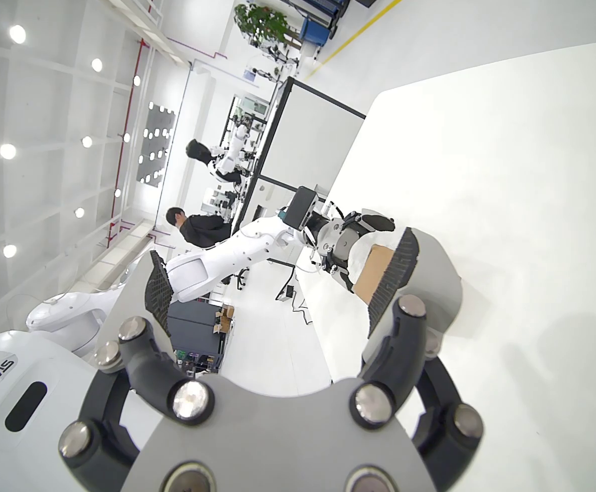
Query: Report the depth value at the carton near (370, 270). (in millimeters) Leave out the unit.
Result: 348
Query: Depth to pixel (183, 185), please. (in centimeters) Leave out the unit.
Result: 553.6
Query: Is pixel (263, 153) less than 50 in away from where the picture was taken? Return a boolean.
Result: True
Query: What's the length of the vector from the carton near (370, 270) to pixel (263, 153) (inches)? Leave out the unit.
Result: 29.6
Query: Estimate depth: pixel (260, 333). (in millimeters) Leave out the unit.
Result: 3059
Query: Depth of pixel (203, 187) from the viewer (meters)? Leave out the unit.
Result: 5.628
